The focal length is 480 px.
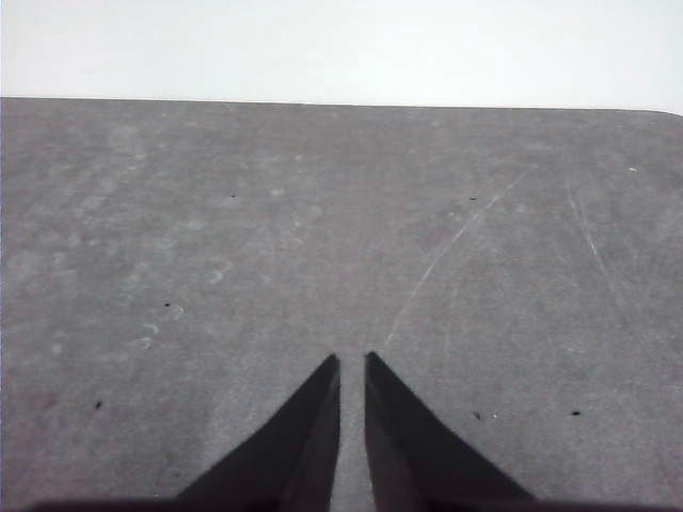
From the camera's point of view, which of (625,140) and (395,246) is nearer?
(395,246)

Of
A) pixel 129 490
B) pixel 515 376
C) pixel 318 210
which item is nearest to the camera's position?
pixel 129 490

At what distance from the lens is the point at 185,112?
639 mm

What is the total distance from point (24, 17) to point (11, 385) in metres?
0.56

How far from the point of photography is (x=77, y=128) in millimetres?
576

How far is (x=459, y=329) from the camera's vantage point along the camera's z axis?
31.1 cm

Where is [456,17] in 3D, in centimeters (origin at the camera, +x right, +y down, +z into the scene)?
(13.6, -30.5, 62.2)

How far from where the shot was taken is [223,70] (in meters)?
0.65

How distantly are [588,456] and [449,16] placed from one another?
1.831 ft

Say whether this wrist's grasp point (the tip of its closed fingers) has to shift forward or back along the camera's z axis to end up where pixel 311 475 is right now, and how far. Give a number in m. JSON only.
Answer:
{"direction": "back", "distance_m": 0.041}

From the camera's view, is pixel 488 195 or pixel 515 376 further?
pixel 488 195

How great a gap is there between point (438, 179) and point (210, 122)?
0.31m

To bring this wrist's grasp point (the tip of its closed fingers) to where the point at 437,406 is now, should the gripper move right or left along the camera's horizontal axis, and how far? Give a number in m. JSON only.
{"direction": "right", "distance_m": 0.046}

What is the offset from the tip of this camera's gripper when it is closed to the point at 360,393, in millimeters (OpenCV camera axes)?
(5, 46, 141)

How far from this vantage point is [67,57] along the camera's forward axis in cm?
63.5

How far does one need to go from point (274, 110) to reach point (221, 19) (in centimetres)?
12.6

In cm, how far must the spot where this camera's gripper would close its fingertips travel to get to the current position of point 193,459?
14.5

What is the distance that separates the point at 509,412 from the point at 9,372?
0.27m

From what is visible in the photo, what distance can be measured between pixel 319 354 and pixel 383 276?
0.298ft

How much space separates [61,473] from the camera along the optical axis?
0.717ft

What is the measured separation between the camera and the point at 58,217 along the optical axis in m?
0.41

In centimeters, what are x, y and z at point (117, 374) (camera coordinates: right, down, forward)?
(-12.8, 6.7, 26.8)

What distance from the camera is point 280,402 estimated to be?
10.14 inches

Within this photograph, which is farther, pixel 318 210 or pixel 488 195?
pixel 488 195

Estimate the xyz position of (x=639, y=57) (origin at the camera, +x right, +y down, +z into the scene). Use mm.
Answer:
(394, -269, 655)

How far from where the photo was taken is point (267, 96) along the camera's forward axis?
2.205 feet

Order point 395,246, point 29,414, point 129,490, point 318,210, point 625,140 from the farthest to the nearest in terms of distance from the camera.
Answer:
1. point 625,140
2. point 318,210
3. point 395,246
4. point 29,414
5. point 129,490
